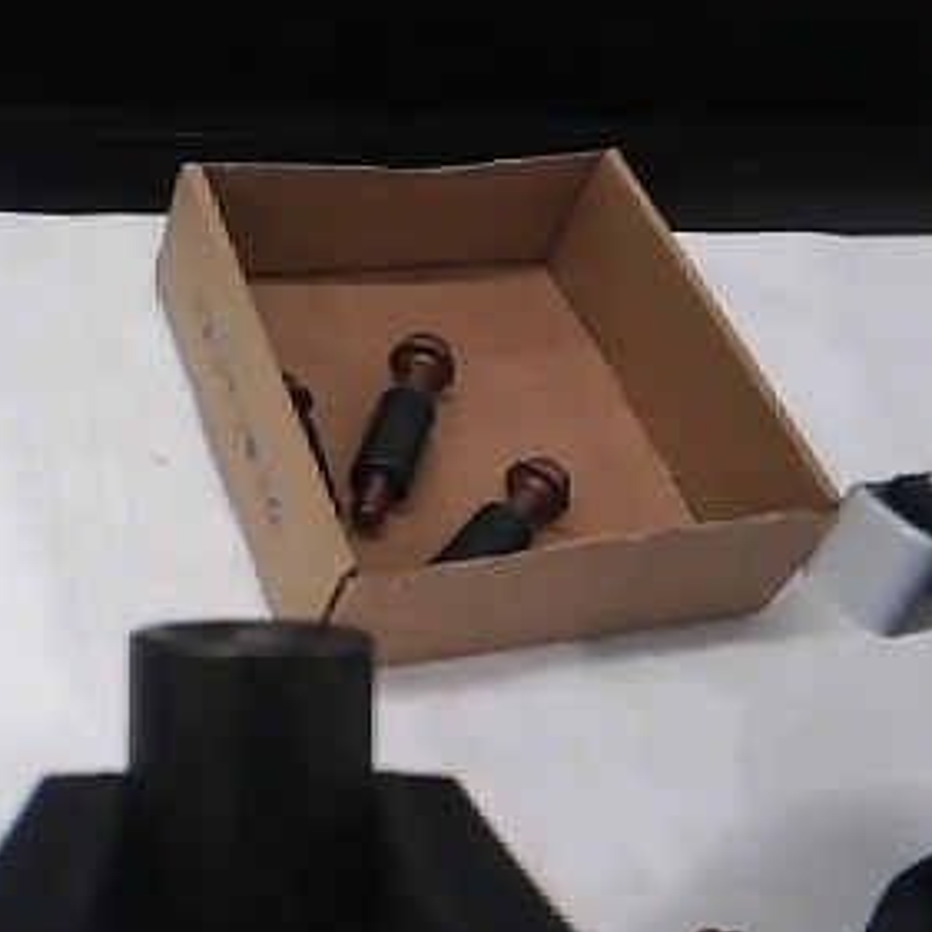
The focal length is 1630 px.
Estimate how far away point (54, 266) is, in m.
0.50
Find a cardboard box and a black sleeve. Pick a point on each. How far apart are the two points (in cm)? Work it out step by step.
Cardboard box: pixel (595, 582), depth ≈ 42.9 cm
Black sleeve: pixel (396, 439), depth ≈ 46.5 cm
Gap across the image ≈ 6.1 cm
Depth gap = 46.5 − 42.9 = 3.6 cm
Distance = √(gap across the image² + depth gap²) = √(6.1² + 3.6²) = 7.1 cm
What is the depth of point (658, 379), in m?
0.50
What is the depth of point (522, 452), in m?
0.49
